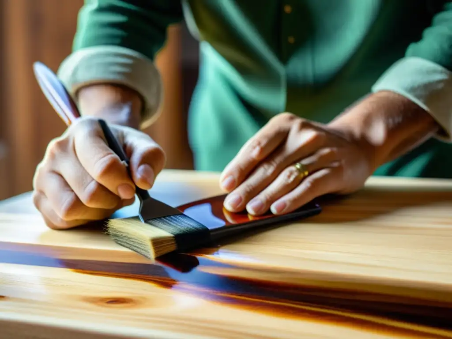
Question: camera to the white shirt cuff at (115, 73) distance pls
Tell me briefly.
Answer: Around 75.6 centimetres.

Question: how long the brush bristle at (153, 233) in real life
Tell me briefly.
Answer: Approximately 7.5 centimetres.

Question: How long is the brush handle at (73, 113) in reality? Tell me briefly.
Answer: 17.1 centimetres.

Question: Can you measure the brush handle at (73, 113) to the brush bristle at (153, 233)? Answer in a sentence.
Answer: It comes to 18.9 centimetres.

